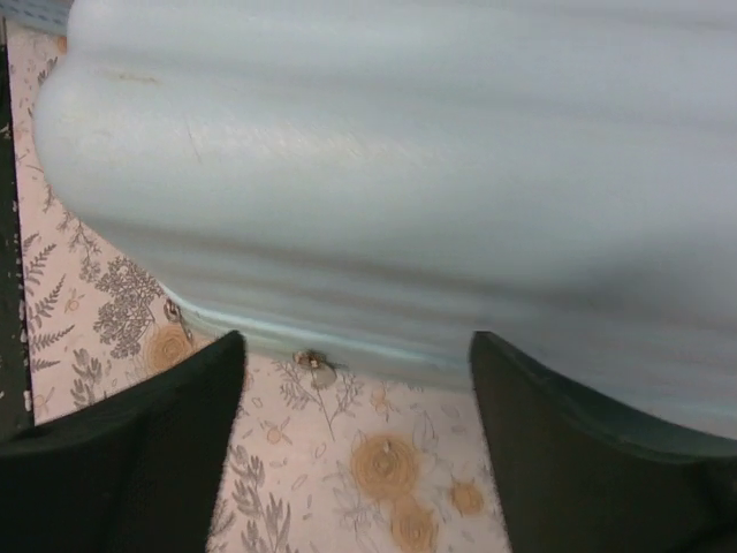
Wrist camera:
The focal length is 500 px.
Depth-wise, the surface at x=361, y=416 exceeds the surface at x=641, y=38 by 221 mm.
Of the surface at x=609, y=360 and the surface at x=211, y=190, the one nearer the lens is the surface at x=211, y=190.
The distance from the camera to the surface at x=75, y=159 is 124 mm.
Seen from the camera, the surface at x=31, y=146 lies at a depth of 422 mm.
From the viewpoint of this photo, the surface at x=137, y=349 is 361 mm away.
